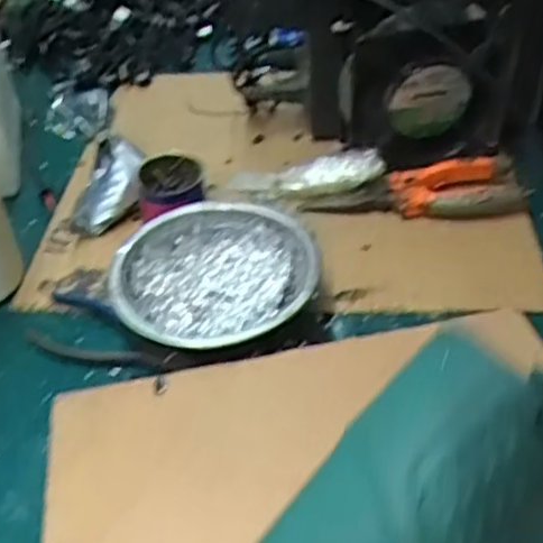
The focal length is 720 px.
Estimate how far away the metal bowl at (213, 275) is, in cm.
45.4
